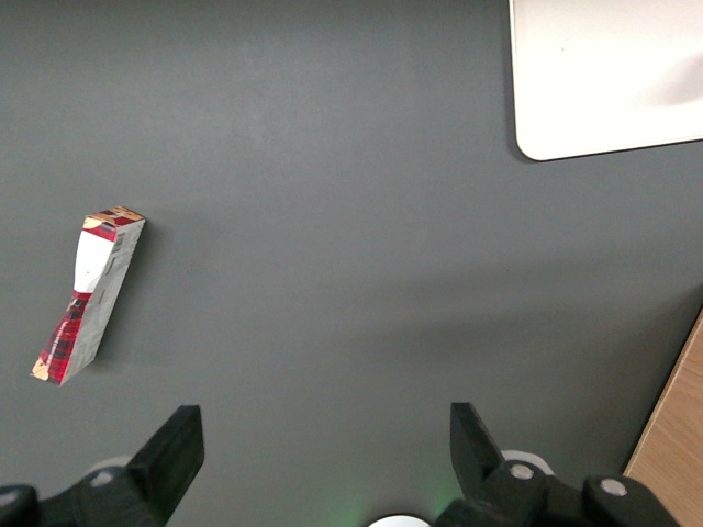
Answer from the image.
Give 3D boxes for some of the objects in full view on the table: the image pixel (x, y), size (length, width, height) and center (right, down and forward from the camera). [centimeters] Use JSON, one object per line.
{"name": "red plaid box", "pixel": [108, 238], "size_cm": [24.2, 4.7, 8.2], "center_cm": [-34.5, 3.9, 57.4]}

